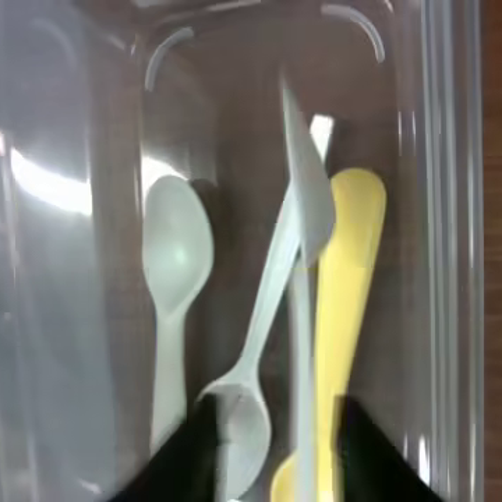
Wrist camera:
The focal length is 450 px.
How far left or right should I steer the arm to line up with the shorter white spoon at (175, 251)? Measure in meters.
Left: 0.043 m
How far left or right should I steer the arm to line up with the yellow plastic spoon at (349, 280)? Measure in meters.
Right: 0.025 m
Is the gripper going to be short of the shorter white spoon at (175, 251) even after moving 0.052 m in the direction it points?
Yes
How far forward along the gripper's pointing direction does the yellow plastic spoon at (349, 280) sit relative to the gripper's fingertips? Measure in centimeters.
7.5 cm
